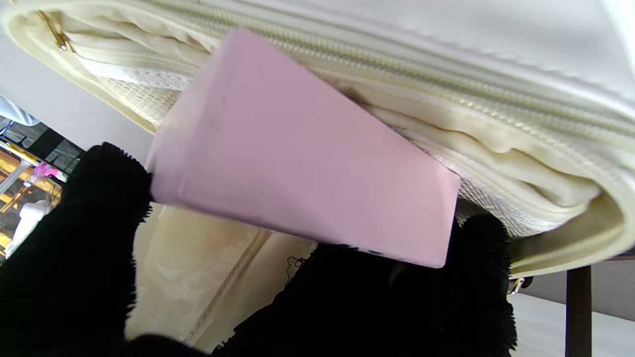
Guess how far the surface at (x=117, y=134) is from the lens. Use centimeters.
I'd say 49.0 cm.
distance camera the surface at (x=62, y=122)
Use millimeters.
I'd say 569 mm.
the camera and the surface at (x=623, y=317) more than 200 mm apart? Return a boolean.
true
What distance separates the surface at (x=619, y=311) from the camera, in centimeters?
31.5 cm.
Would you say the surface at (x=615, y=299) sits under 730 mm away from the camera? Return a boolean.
true
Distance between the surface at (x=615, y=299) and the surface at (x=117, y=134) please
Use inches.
Close to 29.6 in.
